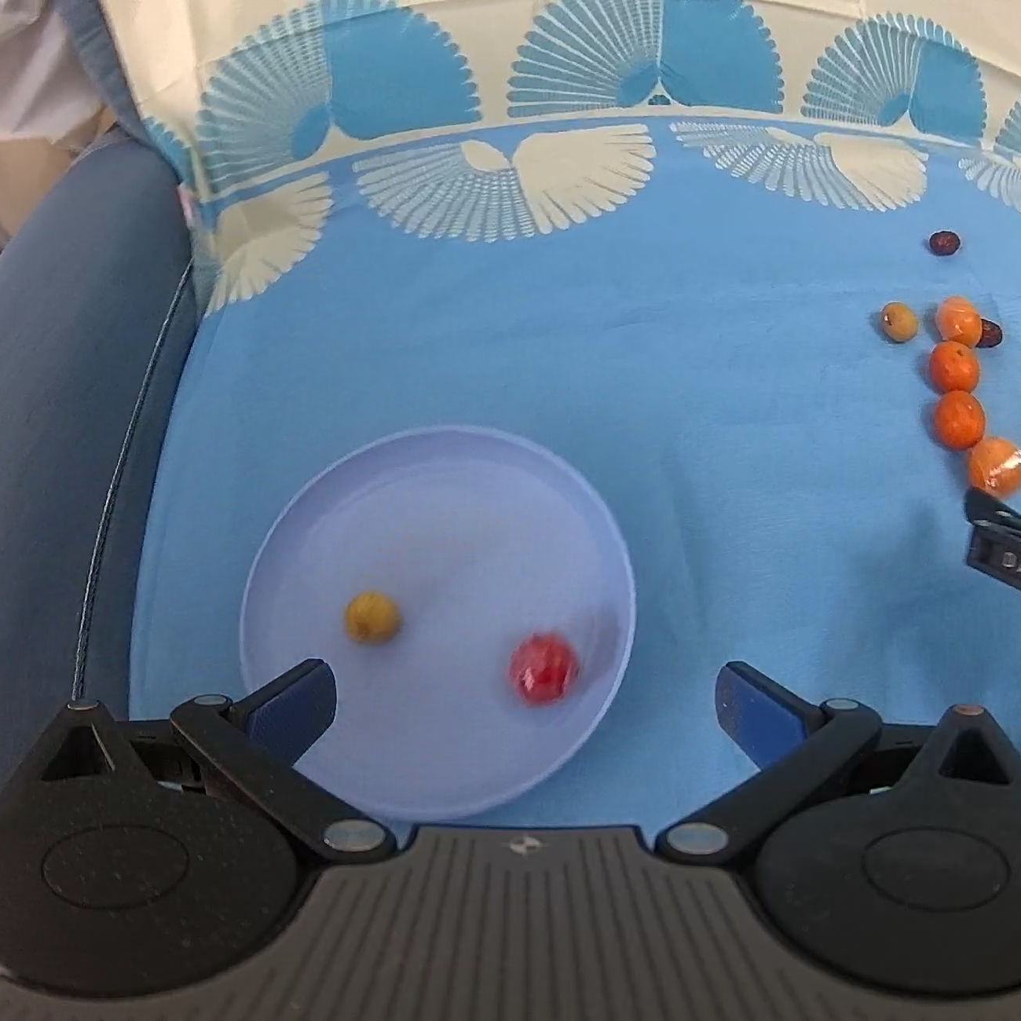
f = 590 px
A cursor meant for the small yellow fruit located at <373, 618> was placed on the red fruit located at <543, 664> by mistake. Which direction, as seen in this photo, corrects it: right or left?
Left.

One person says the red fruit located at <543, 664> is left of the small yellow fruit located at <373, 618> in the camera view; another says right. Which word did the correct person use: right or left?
Right.

